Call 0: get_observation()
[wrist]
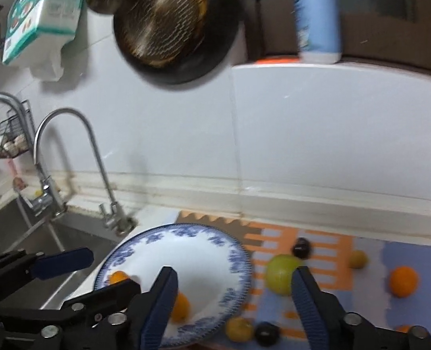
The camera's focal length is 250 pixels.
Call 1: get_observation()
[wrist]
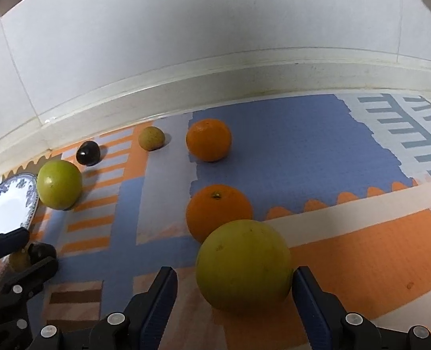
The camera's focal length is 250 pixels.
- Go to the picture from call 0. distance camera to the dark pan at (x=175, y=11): 10.9 inches.
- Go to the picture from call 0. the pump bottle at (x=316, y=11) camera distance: 9.8 inches.
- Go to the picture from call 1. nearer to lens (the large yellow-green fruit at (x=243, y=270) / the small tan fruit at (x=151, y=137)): The large yellow-green fruit.
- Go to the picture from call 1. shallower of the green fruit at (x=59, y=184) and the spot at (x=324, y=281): The spot at (x=324, y=281).
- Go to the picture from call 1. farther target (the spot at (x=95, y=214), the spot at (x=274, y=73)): The spot at (x=274, y=73).
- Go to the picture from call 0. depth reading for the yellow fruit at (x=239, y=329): 8.0 inches.
